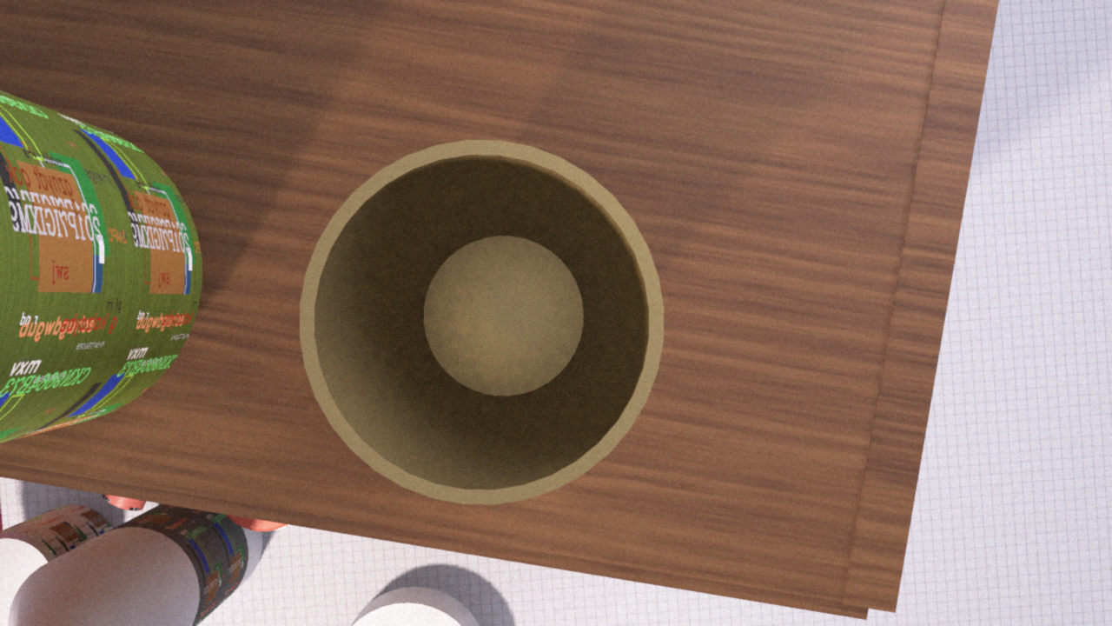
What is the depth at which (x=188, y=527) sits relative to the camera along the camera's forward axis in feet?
2.498

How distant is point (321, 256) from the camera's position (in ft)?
0.729

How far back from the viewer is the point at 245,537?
839mm

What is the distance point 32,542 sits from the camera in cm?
77.3

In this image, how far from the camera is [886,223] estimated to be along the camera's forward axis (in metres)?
0.317

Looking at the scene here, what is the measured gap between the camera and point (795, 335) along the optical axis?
0.318 metres

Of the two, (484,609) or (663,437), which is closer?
(663,437)

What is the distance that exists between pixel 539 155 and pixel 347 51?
4.67 inches

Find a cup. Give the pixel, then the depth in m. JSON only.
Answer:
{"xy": [481, 322], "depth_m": 0.314}

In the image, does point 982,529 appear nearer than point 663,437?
No

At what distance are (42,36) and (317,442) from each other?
14.0cm

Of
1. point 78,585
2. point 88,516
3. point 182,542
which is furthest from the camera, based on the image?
point 88,516

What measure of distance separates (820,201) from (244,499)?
0.612ft

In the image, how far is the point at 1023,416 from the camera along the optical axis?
0.880 meters

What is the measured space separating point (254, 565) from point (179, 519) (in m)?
0.121

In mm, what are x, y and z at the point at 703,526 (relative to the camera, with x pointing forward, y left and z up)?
(318, -42, -61)

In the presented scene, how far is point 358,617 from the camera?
852 millimetres

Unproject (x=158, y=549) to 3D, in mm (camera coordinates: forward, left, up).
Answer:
(700, 252, -149)
